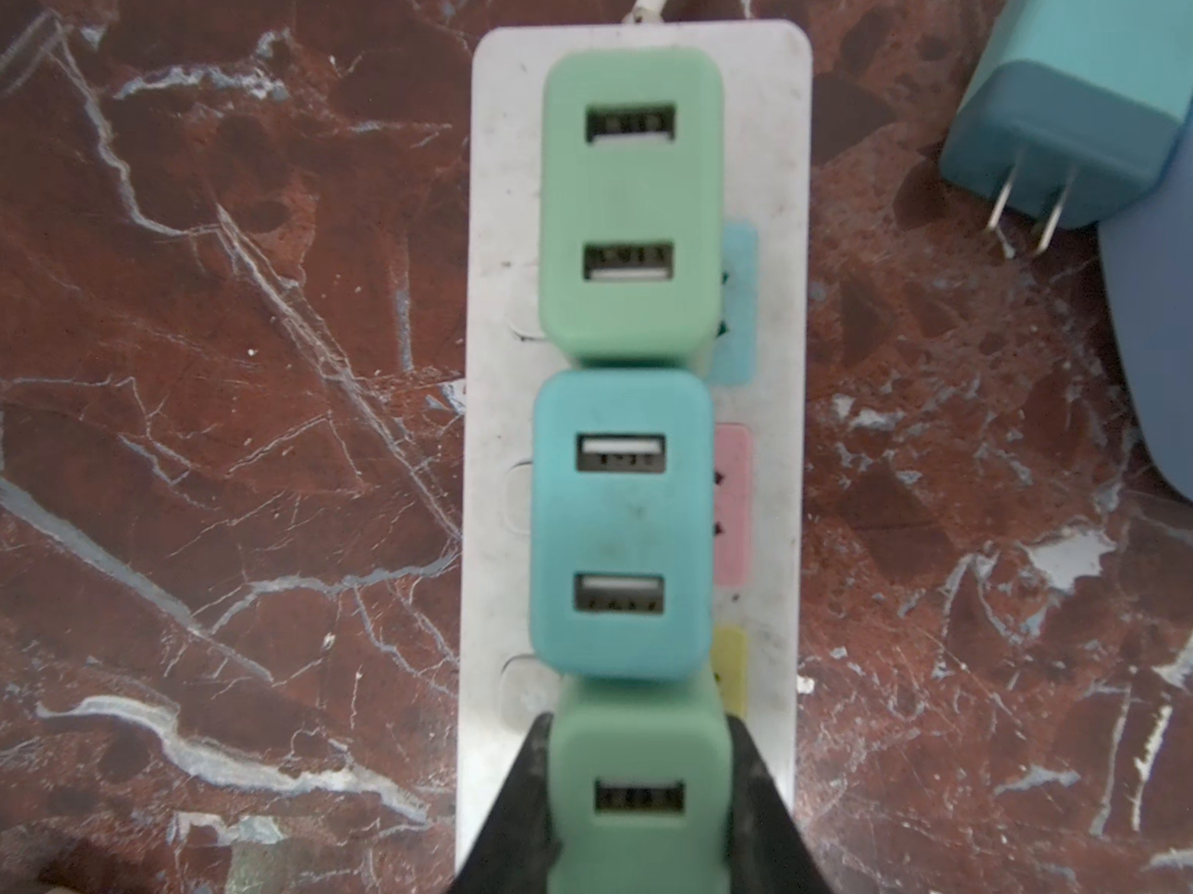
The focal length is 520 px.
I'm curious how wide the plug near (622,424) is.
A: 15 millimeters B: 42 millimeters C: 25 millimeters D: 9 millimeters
C: 25 millimeters
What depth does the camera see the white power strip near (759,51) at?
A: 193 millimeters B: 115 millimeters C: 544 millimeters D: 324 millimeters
B: 115 millimeters
